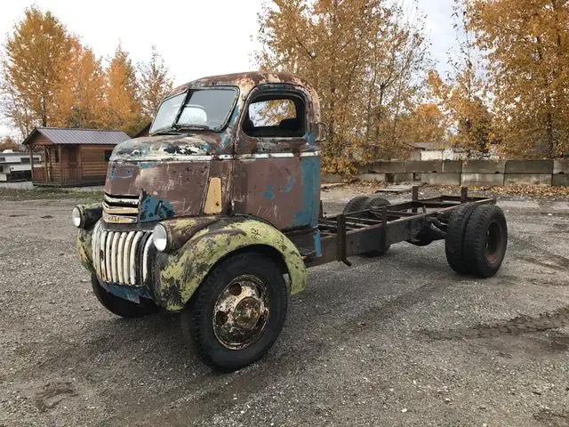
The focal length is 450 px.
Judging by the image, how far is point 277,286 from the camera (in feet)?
12.1

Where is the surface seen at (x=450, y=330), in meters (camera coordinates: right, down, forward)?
(1.54, 1.08, 4.16)

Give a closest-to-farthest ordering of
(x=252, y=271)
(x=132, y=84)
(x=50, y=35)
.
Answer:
(x=252, y=271), (x=50, y=35), (x=132, y=84)

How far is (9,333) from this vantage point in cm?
436

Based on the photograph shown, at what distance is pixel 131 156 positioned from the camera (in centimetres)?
354

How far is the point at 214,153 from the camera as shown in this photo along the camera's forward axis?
362 cm

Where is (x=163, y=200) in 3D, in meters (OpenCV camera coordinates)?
(-0.95, -0.10, 3.51)

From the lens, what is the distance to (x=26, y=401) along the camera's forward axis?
3.12 metres

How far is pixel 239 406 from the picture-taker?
9.80 ft

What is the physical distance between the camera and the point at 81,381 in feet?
11.2

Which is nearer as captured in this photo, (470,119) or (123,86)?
(470,119)

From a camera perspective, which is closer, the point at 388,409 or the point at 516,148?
the point at 388,409

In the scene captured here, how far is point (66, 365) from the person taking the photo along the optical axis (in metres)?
3.68

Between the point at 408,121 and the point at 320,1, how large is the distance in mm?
6235

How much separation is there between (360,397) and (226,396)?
36.6 inches

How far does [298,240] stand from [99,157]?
2559cm

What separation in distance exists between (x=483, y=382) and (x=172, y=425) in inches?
85.2

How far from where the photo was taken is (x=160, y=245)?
3.17 m

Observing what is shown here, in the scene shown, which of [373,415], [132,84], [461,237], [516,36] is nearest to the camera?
[373,415]

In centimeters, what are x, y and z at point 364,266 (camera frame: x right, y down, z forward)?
(118, 78, 659)

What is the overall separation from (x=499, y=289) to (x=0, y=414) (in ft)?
16.5

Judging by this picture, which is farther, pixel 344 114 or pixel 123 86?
pixel 123 86

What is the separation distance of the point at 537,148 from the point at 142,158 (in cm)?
1595
